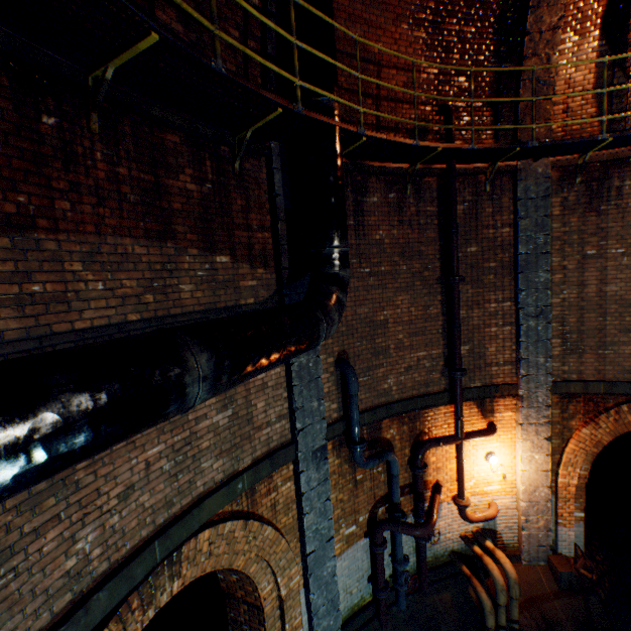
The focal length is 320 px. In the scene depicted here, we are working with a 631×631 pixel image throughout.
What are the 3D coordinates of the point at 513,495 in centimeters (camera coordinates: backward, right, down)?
(-785, 479, 435)

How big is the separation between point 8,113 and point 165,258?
1.73 metres

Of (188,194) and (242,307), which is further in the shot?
(242,307)

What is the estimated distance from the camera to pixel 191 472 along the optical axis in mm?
4156

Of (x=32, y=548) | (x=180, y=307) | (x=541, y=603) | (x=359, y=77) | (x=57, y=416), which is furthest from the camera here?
(x=541, y=603)

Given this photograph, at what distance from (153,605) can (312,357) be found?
369 cm

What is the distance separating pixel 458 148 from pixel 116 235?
5.55m

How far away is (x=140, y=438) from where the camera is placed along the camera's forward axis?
3576 mm

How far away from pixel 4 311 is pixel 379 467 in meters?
6.69

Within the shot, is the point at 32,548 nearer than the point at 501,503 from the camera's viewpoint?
Yes

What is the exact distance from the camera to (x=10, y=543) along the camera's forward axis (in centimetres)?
250

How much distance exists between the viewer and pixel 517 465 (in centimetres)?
769

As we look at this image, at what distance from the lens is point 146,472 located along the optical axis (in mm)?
3636

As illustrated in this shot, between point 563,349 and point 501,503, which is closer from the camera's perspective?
point 563,349

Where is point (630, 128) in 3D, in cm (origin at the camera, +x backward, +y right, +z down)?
(-642, 627, -373)

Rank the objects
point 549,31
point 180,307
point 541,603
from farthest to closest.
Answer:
1. point 541,603
2. point 549,31
3. point 180,307

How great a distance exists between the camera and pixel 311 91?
14.3ft

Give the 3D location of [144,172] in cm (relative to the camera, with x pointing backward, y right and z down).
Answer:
(-365, -194, -162)

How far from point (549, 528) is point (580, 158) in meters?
8.37

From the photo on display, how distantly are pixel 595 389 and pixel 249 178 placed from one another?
27.8 ft

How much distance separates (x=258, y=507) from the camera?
5123 millimetres

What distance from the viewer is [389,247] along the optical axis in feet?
21.8

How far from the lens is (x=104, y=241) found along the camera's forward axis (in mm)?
3260
